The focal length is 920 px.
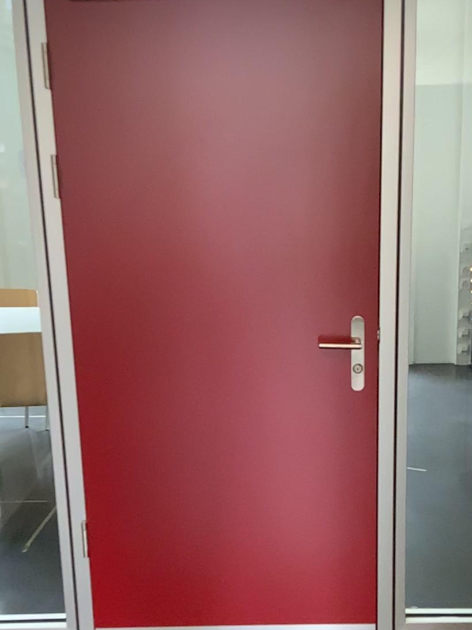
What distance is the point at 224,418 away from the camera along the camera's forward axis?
2.82m

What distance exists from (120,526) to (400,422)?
95 centimetres

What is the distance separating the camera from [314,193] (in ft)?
8.89

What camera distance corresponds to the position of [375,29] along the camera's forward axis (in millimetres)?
2622

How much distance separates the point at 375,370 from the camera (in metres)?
2.74

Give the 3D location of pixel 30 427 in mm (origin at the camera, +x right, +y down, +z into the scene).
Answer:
(-1017, 554, 4524)

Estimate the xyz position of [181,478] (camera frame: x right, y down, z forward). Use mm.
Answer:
(-174, 516, 2859)

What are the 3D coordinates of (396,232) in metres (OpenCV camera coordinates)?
(0.47, -0.24, 2.66)

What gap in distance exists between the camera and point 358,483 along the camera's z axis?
111 inches

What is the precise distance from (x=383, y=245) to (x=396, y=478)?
710mm

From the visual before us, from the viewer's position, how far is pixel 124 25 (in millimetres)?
2665

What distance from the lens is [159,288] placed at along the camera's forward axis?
2.78m

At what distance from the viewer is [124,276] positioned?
110 inches

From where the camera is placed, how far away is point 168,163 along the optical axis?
8.92 feet
